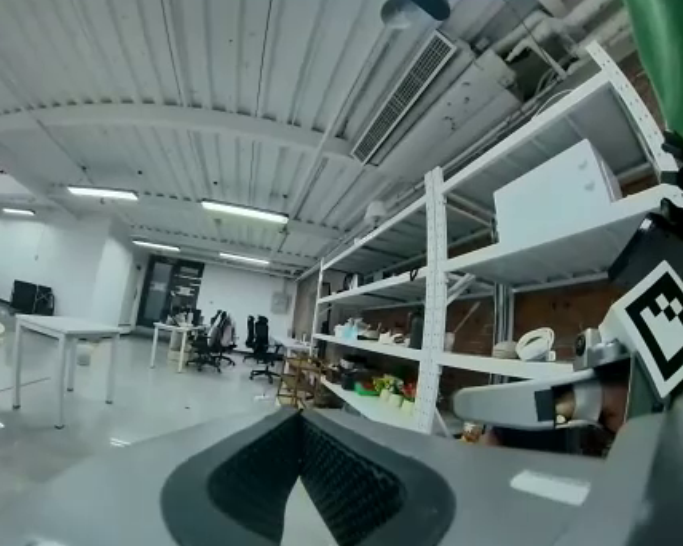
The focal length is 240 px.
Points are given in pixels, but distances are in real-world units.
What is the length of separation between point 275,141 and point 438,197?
156.7 centimetres

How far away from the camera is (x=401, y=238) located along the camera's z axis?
1.99 metres

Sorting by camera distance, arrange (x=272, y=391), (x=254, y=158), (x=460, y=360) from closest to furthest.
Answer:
(x=460, y=360) → (x=254, y=158) → (x=272, y=391)

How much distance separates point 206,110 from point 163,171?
1.54 metres

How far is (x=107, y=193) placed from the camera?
232.1cm

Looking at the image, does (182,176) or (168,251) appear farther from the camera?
(168,251)

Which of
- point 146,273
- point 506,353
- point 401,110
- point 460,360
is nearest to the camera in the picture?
point 506,353

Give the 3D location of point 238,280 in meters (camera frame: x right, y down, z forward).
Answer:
(-2.454, 0.152, 5.413)

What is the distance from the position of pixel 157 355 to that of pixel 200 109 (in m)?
4.69

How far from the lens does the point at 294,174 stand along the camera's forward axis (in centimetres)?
293.5

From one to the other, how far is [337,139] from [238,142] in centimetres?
108.8

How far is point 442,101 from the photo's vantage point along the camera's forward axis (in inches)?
55.91

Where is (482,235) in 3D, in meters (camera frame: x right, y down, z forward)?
(1.020, -0.276, 1.676)

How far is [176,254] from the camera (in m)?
4.84

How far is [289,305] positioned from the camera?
583.4 centimetres

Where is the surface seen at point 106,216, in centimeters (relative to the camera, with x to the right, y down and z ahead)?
(-489.6, -134.8, 360.5)

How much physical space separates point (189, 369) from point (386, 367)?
3459 mm

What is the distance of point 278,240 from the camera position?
5118mm

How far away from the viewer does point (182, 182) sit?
300.4 cm

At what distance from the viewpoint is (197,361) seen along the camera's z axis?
4001 millimetres

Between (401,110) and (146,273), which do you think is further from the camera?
(146,273)

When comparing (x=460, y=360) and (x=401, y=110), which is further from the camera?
(x=401, y=110)

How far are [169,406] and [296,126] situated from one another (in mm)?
3126
